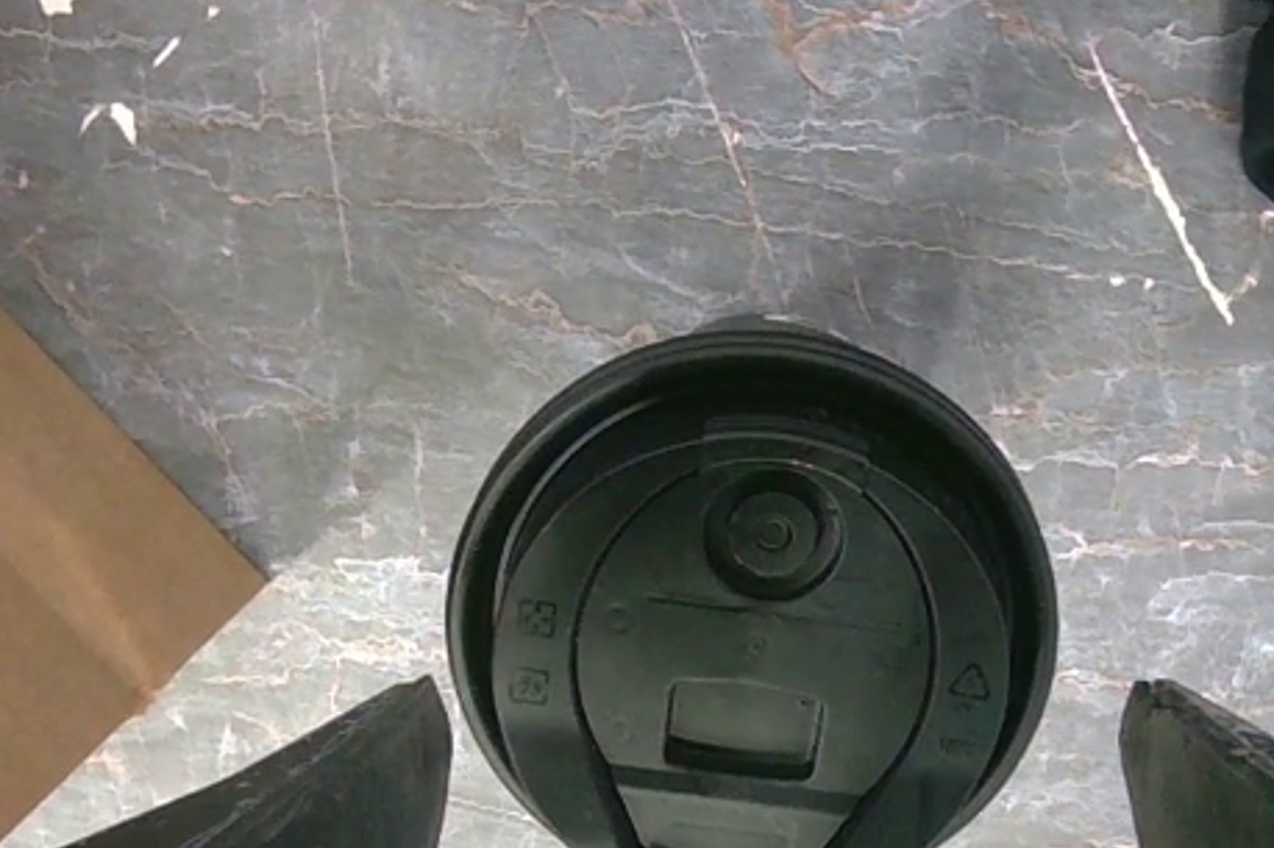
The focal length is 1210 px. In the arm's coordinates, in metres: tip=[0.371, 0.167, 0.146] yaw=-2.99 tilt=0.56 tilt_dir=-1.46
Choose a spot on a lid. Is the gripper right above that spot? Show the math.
Lid: pixel (755, 582)
Going straight down, the gripper lands at: (781, 660)
Gap right in the picture ≈ -0.003 m
Gap up in the picture ≈ 0.012 m
Picture right, in the arm's axes = (cos(yaw), sin(yaw)) = (cos(-2.99), sin(-2.99)) = (-0.989, -0.151)
Picture up, in the arm's axes = (-sin(yaw), cos(yaw)) = (0.151, -0.989)
Move = gap right × picture right + gap up × picture up = -0.003 × (-0.989, -0.151) + 0.012 × (0.151, -0.989) = (0.005, -0.011) m
Goal = tip + move = (0.371, 0.167) + (0.005, -0.011) = (0.376, 0.156) m
Length of the move = √(0.005² + (-0.011)²) = 0.012 m
Lined up (within 0.02 m)? 0.012 < 0.02, so yes
